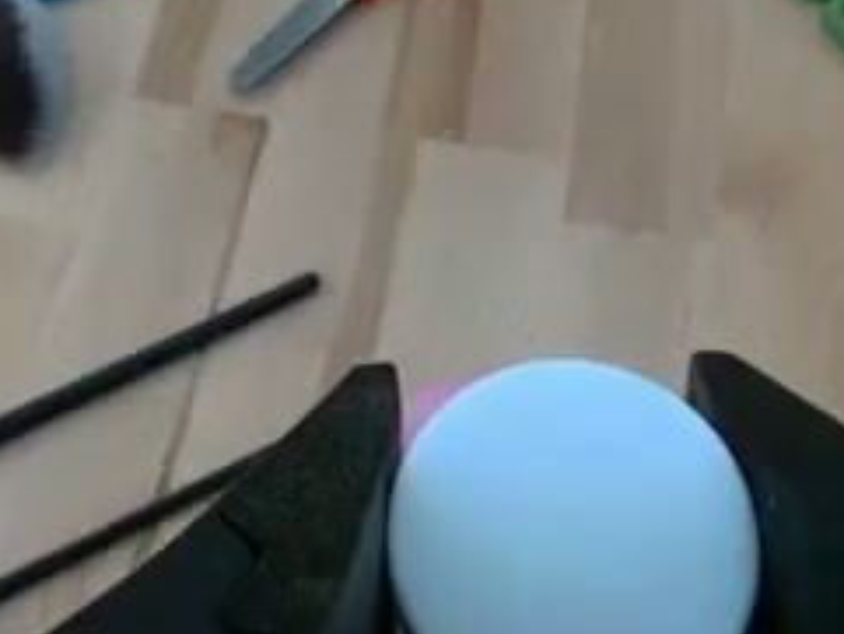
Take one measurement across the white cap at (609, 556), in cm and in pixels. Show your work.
Actual size ≈ 2.6 cm
Edges: (390, 556), (754, 556)
Apparent size = 754 - 390 = 364 px
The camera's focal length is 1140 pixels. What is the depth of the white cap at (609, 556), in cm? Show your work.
Depth = focal length * actual size / apparent size = 1140 * 2.6 / 364 = 8.1 cm
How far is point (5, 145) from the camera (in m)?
0.329
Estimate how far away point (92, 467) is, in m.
0.284
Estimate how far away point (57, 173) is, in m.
0.325
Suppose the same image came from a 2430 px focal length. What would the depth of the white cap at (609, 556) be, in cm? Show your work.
Depth = focal length * actual size / apparent size = 2430 * 2.6 / 364 = 17.4 cm
